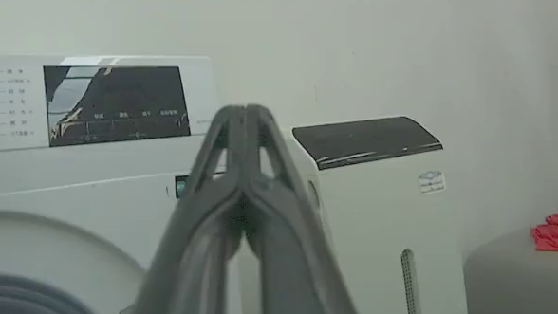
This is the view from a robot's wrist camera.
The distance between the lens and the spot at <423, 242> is 97.8 cm.
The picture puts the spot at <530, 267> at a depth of 133.7 cm.
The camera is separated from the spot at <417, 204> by 96.5 cm.
